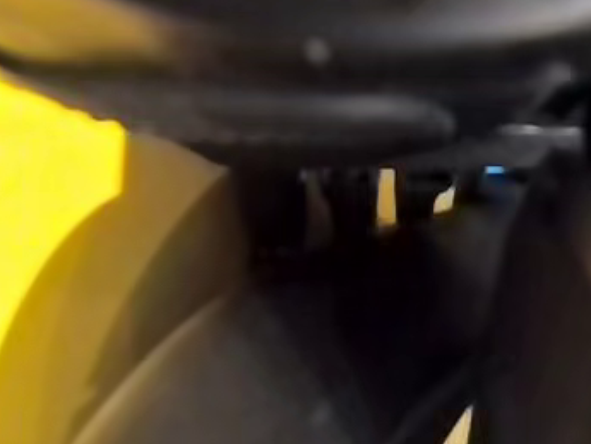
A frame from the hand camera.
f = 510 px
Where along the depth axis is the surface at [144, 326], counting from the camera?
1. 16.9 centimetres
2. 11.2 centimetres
2

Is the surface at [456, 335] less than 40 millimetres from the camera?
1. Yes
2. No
2

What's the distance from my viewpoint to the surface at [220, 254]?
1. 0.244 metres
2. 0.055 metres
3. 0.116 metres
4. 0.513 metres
3

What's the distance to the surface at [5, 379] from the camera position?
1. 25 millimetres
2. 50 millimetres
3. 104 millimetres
3

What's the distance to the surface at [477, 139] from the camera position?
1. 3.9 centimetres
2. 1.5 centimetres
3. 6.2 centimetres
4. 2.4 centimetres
3

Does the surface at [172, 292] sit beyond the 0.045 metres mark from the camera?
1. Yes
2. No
1

